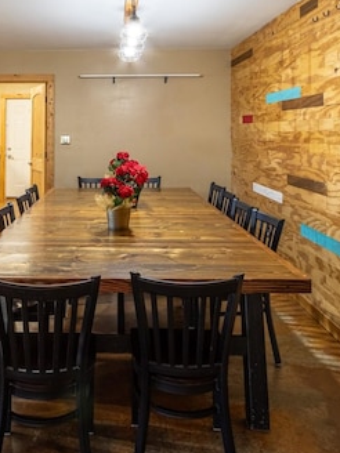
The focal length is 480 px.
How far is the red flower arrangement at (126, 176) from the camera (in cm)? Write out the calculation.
Edges: (132, 158), (108, 208)
Actual size ≈ 32.6 cm
Size in pixels = √((132 − 108)² + (208 − 158)²) = 55 px
Distance from the camera = focal length × actual size ÷ size in pixels = 480 × 32.6 ÷ 55 = 284.5 cm
